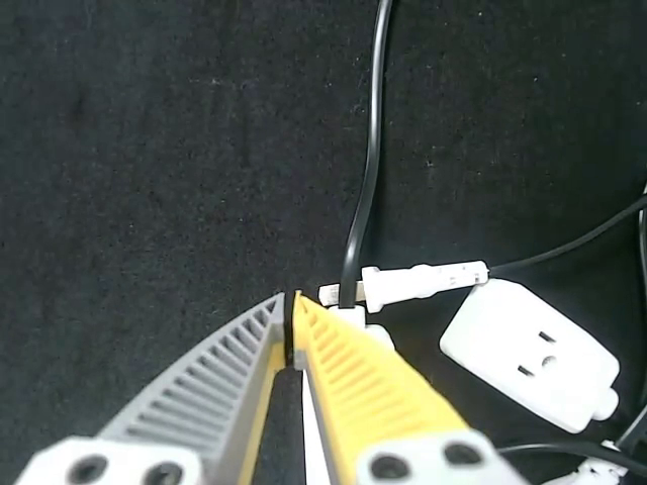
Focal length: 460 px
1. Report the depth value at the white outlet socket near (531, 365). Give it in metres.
0.135 m.
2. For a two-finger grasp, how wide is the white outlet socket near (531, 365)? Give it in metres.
0.029 m.
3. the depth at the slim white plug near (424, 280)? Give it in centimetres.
14.2 cm.
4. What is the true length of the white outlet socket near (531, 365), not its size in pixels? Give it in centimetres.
5.7 cm.
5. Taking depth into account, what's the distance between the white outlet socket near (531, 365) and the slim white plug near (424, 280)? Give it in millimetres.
39 mm.
